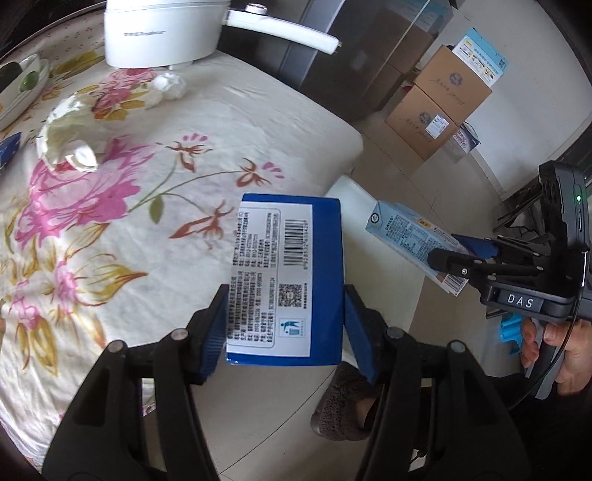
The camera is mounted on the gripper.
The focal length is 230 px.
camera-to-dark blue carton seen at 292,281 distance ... 4.3 in
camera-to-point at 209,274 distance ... 6.1 in
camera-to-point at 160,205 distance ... 6.6 in
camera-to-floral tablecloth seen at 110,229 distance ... 5.6 in
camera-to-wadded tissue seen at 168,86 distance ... 7.8 in
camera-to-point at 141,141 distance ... 7.4 in
